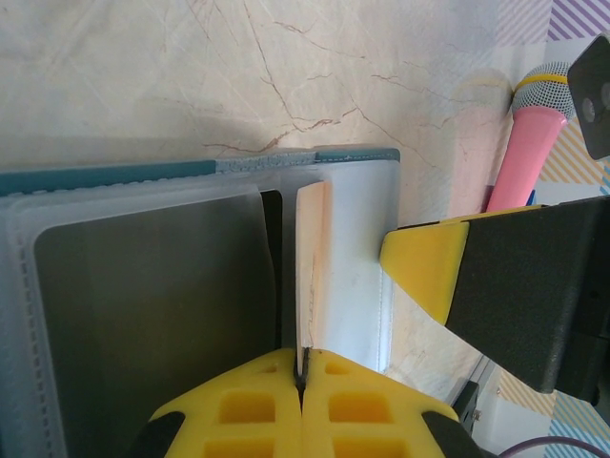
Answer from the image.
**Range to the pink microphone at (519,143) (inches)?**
11.9 inches

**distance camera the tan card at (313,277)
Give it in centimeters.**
11.2 centimeters

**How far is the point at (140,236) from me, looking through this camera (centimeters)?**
7.6 centimeters

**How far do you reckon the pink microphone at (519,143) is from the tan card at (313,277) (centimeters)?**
27.1 centimeters

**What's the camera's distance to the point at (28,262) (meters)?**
0.061 meters

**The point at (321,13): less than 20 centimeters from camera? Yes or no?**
yes

